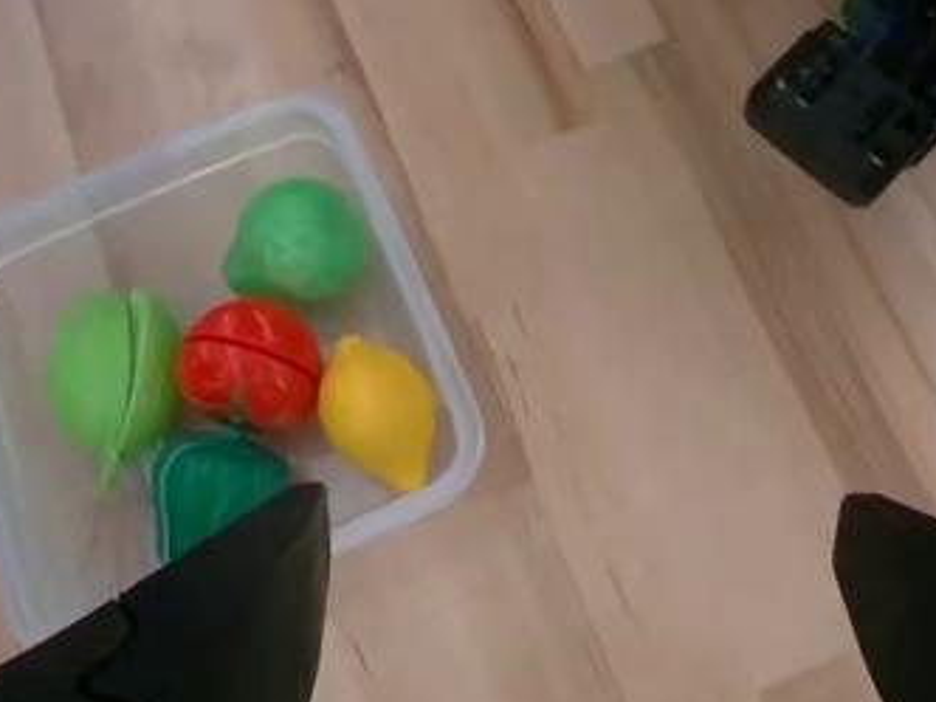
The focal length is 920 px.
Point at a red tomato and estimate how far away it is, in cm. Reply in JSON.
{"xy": [252, 362], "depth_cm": 33.0}
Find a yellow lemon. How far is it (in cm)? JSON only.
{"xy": [376, 398], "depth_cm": 33.7}
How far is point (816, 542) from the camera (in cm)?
35.3
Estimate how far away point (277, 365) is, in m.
0.33
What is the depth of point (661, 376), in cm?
37.6
